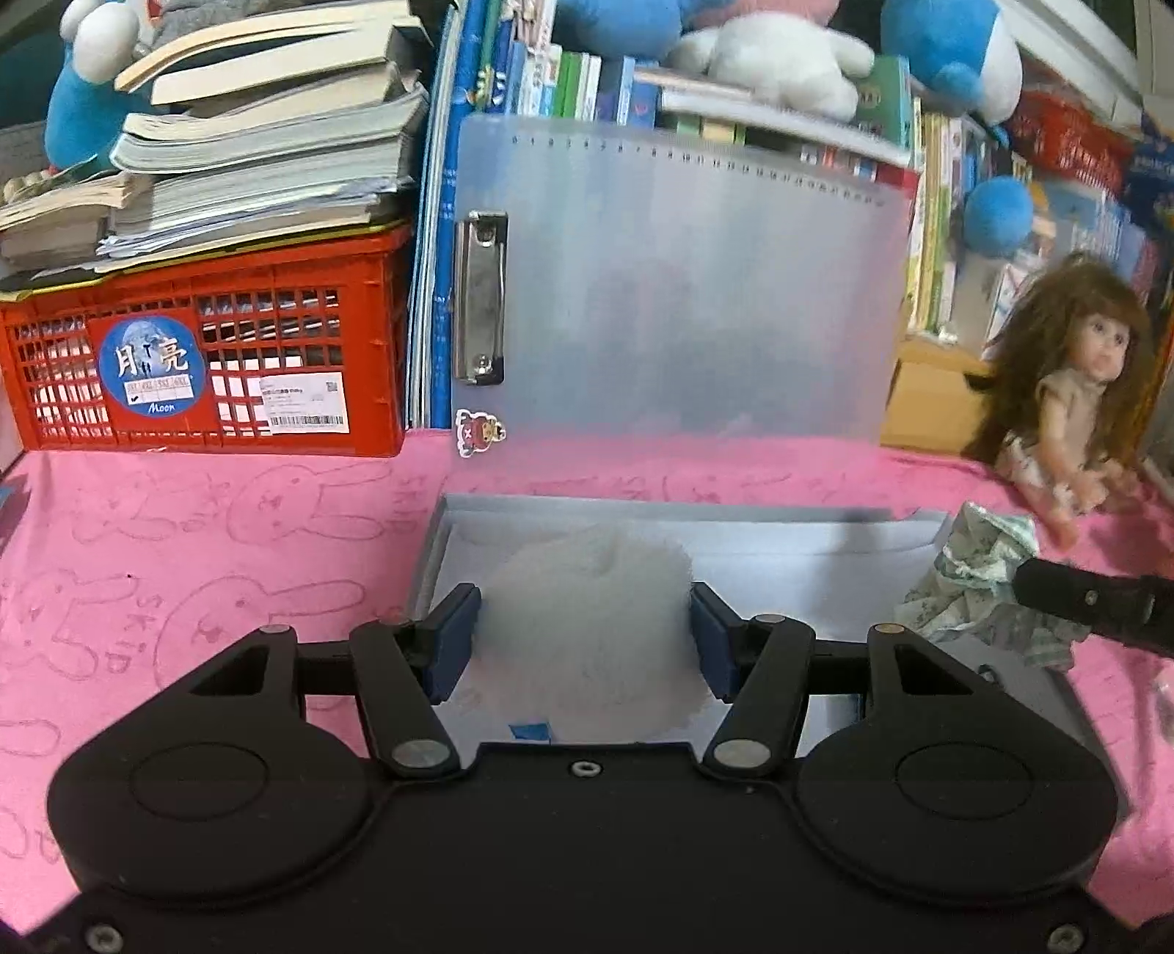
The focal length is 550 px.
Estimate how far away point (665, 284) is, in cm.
33.3
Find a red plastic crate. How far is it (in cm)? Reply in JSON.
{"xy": [213, 346], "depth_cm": 29.2}
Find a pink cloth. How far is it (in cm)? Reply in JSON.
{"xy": [221, 558], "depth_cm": 24.4}
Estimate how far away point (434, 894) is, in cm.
3.8
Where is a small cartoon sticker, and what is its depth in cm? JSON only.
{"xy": [478, 434], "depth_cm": 32.9}
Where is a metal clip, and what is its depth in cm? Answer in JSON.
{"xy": [481, 298], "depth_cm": 29.9}
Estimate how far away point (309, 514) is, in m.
0.285
